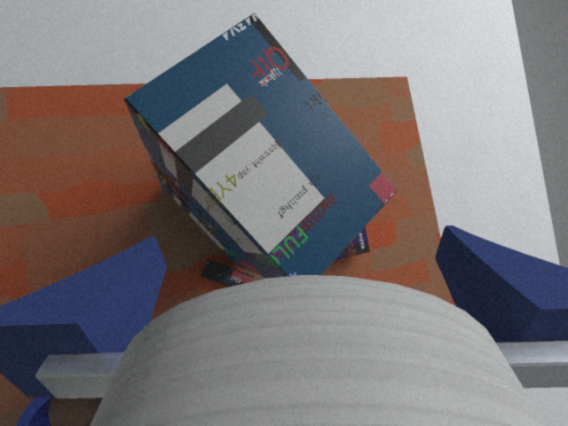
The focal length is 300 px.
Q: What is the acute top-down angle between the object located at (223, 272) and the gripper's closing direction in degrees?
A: 23
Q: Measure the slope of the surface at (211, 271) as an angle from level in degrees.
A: 0
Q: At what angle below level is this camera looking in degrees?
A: 71
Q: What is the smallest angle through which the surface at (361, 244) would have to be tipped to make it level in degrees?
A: 0
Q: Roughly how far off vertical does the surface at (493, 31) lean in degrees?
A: 90
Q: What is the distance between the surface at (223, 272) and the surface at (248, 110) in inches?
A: 9.2
